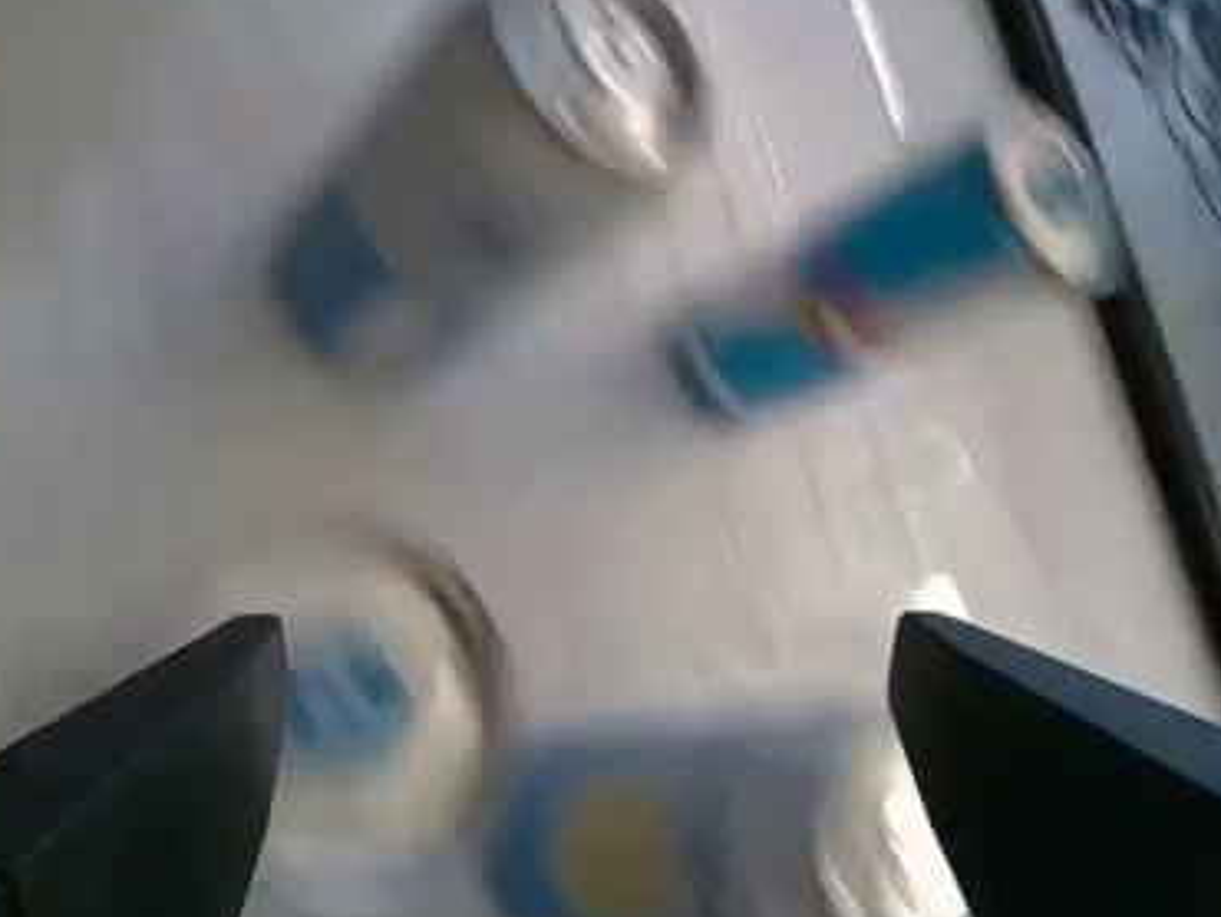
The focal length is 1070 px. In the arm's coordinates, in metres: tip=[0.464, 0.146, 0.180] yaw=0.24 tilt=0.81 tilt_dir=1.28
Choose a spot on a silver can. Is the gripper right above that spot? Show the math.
Silver can: at (536, 130)
Going straight down, the gripper lands at: (189, 751)
Error right in the picture ≈ 0.029 m
Error up in the picture ≈ 0.114 m
Picture right, in the arm's axes = (cos(yaw), sin(yaw)) = (cos(0.24), sin(0.24)) = (0.971, 0.238)
Picture up, in the arm's axes = (-sin(yaw), cos(yaw)) = (-0.238, 0.971)
Move = error right × picture right + error up × picture up = 0.029 × (0.971, 0.238) + 0.114 × (-0.238, 0.971) = (0.001, 0.118) m
Goal = tip + move = (0.464, 0.146) + (0.001, 0.118) = (0.465, 0.264) m
Length of the move = √(0.001² + 0.118²) = 0.118 m
Lined up (within 0.02 m)? 0.118 ≥ 0.02, so no
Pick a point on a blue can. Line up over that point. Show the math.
Blue can: at (998, 206)
Going straight down, the gripper lands at: (189, 751)
Error right in the picture ≈ 0.163 m
Error up in the picture ≈ 0.135 m
Picture right, in the arm's axes = (cos(yaw), sin(yaw)) = (cos(0.24), sin(0.24)) = (0.971, 0.238)
Picture up, in the arm's axes = (-sin(yaw), cos(yaw)) = (-0.238, 0.971)
Move = error right × picture right + error up × picture up = 0.163 × (0.971, 0.238) + 0.135 × (-0.238, 0.971) = (0.126, 0.170) m
Goal = tip + move = (0.464, 0.146) + (0.126, 0.170) = (0.590, 0.316) m
Length of the move = √(0.126² + 0.170²) = 0.212 m
Lined up already (within 0.02 m)? 0.212 ≥ 0.02, so no
